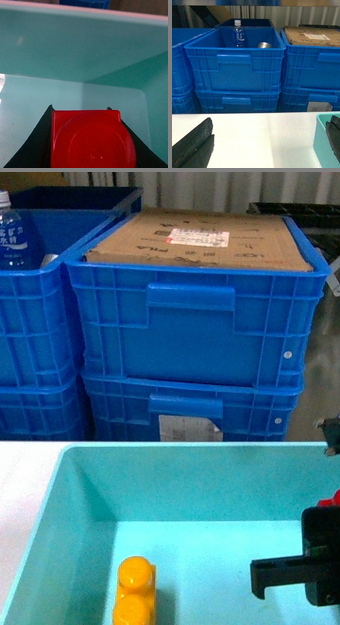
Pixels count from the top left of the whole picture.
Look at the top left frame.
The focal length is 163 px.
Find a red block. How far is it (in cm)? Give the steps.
Position in the image: (91, 139)
Edge pixels: (51, 138), (131, 138)
Size in the image = 131 − 51 = 80 px
Physical size ≈ 3.2 cm
Depth = focal length × physical size ÷ size in the image = 163 × 3.2 ÷ 80 = 6.5 cm
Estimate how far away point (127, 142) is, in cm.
6.1
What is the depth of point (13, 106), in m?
0.18
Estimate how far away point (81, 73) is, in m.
0.17
